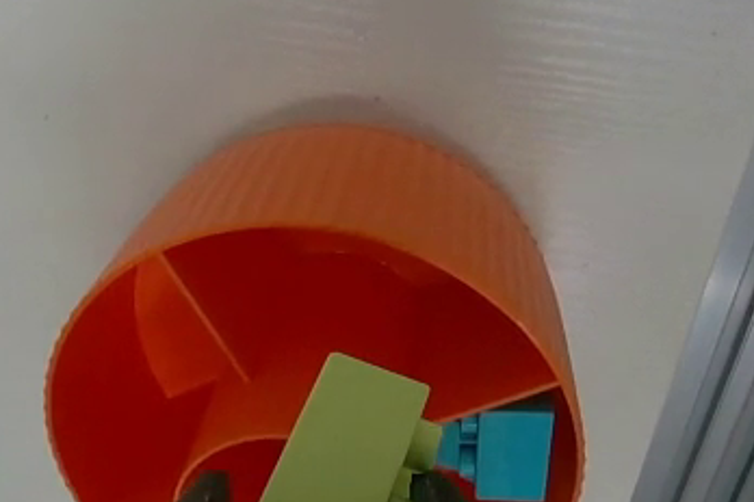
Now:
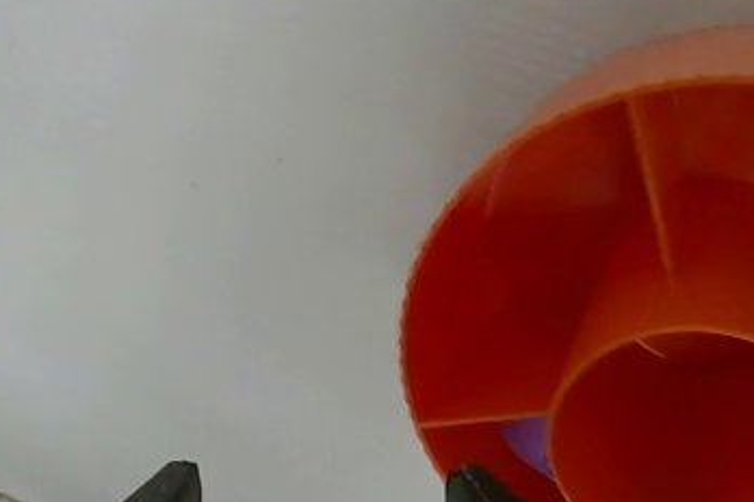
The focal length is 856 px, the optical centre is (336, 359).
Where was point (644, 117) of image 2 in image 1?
[180, 268]
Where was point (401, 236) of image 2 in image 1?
hidden
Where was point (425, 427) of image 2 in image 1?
out of view
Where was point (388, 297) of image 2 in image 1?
hidden
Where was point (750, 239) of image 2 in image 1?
[323, 321]
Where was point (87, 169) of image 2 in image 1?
out of view
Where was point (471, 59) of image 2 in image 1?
[94, 180]
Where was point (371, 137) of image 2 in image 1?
[33, 261]
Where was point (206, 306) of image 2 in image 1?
out of view
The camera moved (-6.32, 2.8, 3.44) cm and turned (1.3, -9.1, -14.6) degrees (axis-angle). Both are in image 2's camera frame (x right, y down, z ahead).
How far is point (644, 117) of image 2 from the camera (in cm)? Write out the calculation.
In image 1: (180, 268)
Lens distortion: small
Corrected for the turn = (180, 268) rotated by (-1.3, 9.1, 14.6) degrees = (341, 270)
Shift in x = 341 - 644 = -303 px
Pixels from centre = 341 - 336 = 5 px
Depth = (focal length * move right - pixels from centre * move ahead) / shift = (856 * (-6.32) - 5 * 3.44) / (-303) = (-5409.92 - 17.2) / (-303) = -5427.12 / (-303) = 17.9 cm
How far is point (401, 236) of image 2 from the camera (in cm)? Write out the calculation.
In image 1: hidden, so can't triangulate
Estimated depth ~ 31.8 cm
